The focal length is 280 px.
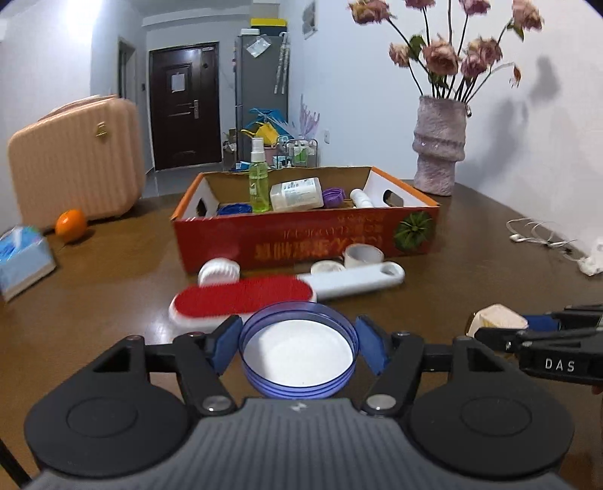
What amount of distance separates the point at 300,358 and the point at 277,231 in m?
0.190

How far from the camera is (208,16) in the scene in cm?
319.2

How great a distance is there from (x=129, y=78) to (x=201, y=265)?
4193mm

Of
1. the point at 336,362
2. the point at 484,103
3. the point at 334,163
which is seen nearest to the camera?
the point at 336,362

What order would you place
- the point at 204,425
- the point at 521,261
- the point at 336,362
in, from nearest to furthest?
the point at 204,425 < the point at 336,362 < the point at 521,261

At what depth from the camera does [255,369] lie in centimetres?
12.8

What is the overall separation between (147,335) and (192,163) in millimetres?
4762

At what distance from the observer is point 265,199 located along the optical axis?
478 millimetres

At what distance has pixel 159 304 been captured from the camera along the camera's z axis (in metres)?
0.268

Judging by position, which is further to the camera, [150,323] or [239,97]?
[239,97]

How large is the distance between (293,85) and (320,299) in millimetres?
2846

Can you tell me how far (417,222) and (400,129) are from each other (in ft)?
3.071

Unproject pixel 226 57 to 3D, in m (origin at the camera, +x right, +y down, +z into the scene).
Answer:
(-1.191, -3.156, 3.694)

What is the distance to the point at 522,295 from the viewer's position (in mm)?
278

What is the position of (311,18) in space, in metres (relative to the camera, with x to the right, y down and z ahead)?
(0.094, -1.867, 1.691)

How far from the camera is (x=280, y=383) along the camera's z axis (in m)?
0.119

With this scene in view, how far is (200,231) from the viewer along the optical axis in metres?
0.290

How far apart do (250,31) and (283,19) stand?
0.501 m

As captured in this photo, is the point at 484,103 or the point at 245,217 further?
the point at 484,103

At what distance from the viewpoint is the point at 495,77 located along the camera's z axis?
20.82 inches

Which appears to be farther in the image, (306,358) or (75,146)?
(75,146)

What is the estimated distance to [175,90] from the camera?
12.254ft

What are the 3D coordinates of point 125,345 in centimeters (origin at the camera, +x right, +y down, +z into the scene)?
(-5.9, 3.2, 7.8)
